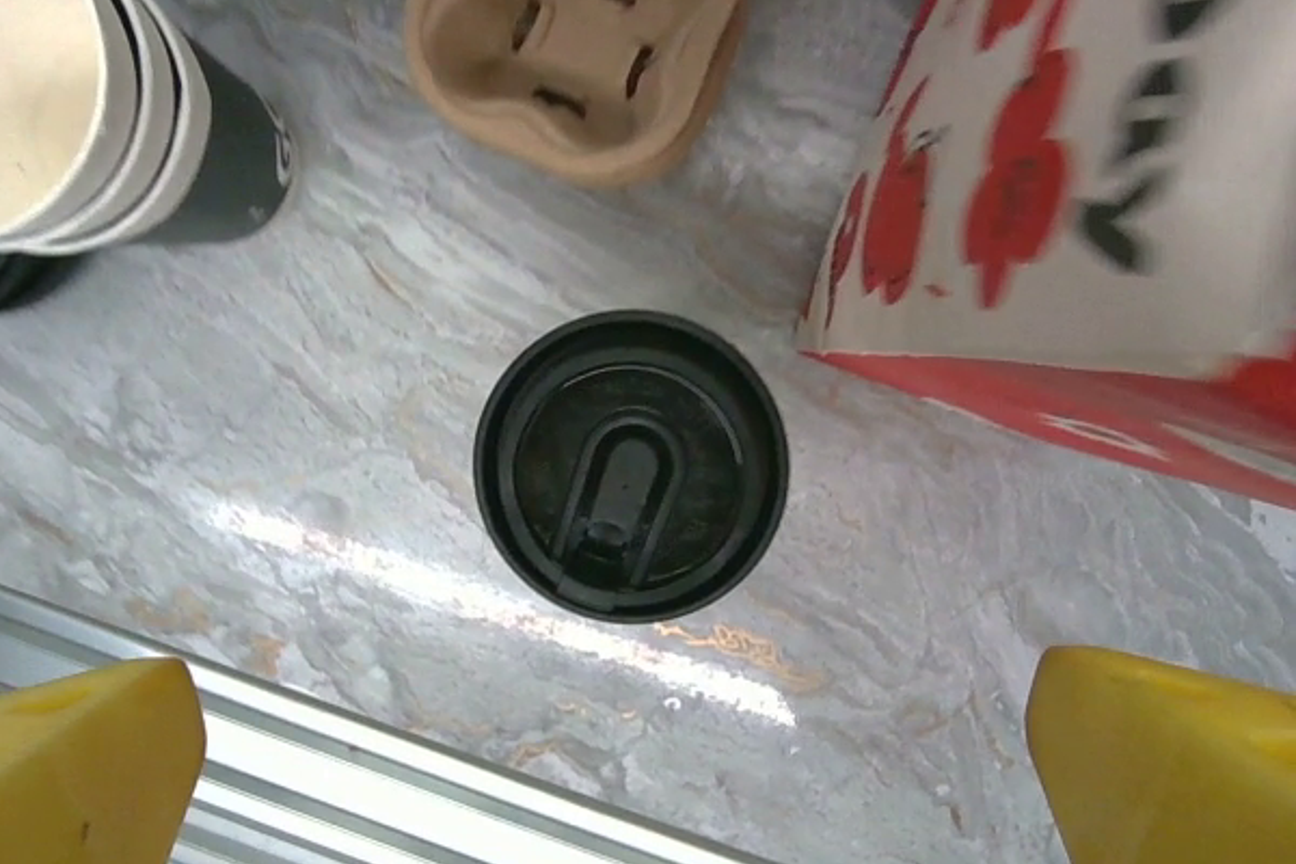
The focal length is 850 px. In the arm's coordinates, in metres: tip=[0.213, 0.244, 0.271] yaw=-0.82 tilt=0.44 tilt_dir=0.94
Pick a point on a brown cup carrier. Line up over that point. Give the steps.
Brown cup carrier: at (573, 31)
Going straight down, the gripper lands at: (658, 505)
Error right in the image ≈ -0.033 m
Error up in the image ≈ 0.166 m
Image right, in the arm's axes = (cos(yaw), sin(yaw)) = (cos(-0.82), sin(-0.82)) = (0.682, -0.731)
Image up, in the arm's axes = (-sin(yaw), cos(yaw)) = (0.731, 0.682)
Move = error right · image right + error up · image up = -0.033 · (0.682, -0.731) + 0.166 · (0.731, 0.682) = (0.099, 0.137) m
Goal = tip + move = (0.213, 0.244) + (0.099, 0.137) = (0.312, 0.381) m
Distance to move = √(0.099² + 0.137²) = 0.169 m
Already lined up (within 0.02 m)? 0.169 ≥ 0.02, so no
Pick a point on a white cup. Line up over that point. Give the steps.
White cup: at (27, 85)
Going straight down, the gripper lands at: (658, 505)
Error right in the image ≈ -0.202 m
Error up in the image ≈ 0.132 m
Image right, in the arm's axes = (cos(yaw), sin(yaw)) = (cos(-0.82), sin(-0.82)) = (0.682, -0.731)
Image up, in the arm's axes = (-sin(yaw), cos(yaw)) = (0.731, 0.682)
Move = error right · image right + error up · image up = -0.202 · (0.682, -0.731) + 0.132 · (0.731, 0.682) = (-0.041, 0.238) m
Goal = tip + move = (0.213, 0.244) + (-0.041, 0.238) = (0.172, 0.482) m
Distance to move = √((-0.041)² + 0.238²) = 0.242 m
Already lined up (within 0.02 m)? 0.242 ≥ 0.02, so no
